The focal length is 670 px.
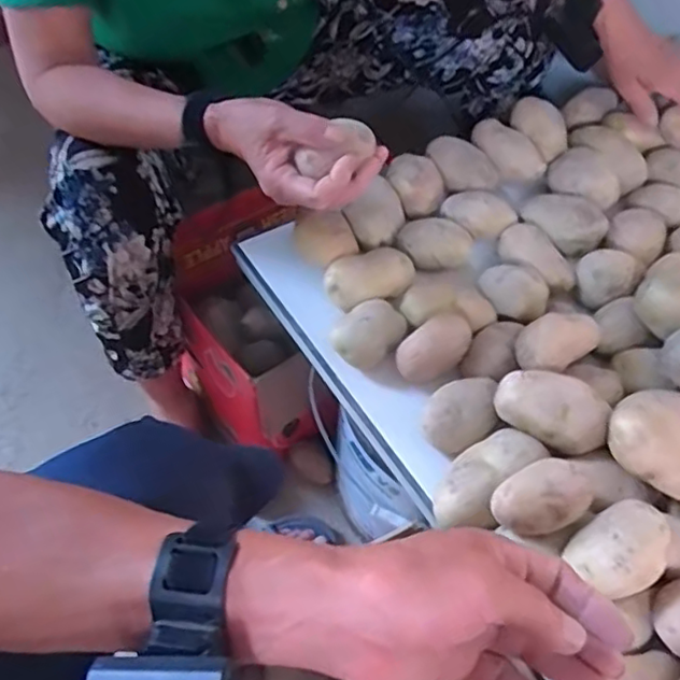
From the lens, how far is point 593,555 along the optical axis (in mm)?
432

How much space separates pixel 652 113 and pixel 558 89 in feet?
0.822

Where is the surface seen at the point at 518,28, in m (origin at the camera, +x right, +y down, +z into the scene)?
(0.228, -0.398, 0.858)

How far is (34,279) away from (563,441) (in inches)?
37.48

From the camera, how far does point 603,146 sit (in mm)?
694

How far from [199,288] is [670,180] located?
1.971 ft

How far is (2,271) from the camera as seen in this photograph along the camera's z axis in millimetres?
1132

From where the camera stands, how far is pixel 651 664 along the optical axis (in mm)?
425

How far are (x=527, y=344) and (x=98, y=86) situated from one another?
1.380 ft

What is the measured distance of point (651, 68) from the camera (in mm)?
690

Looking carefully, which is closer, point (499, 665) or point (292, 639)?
point (292, 639)

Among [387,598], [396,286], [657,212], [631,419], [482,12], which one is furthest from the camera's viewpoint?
[482,12]

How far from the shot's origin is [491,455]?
49.7cm

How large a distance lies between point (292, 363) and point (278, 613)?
18.59 inches

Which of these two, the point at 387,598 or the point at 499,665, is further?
the point at 499,665

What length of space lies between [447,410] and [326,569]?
0.237 meters

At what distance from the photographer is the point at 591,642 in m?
0.352

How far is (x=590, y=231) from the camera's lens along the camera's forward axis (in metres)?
0.654

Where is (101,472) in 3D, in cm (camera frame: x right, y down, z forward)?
(-15.1, 8.4, 42.6)

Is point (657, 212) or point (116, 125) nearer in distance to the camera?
point (116, 125)

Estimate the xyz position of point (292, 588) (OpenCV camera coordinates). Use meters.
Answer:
(-0.022, 0.112, 0.304)

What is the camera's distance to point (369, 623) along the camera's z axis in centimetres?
30.3

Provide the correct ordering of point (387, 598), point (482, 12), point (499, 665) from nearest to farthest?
1. point (387, 598)
2. point (499, 665)
3. point (482, 12)
